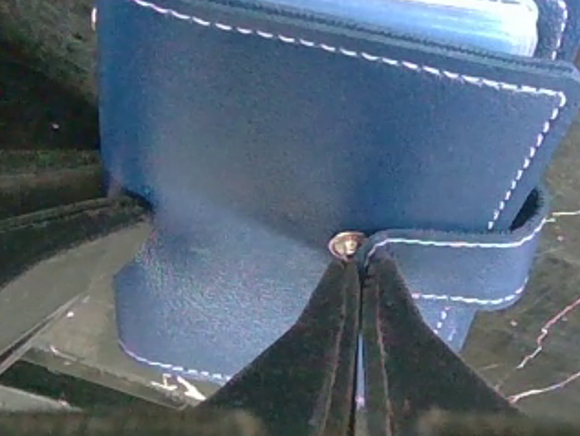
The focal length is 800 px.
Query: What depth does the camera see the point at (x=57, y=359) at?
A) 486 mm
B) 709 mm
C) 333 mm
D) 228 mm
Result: D)
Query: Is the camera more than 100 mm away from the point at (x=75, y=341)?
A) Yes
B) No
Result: A)
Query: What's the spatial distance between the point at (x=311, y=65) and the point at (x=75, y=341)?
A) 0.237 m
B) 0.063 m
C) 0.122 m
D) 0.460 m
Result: C)
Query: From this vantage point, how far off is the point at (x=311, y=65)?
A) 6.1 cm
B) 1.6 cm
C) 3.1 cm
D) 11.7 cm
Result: D)
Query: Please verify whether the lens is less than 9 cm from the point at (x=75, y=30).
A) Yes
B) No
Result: B)
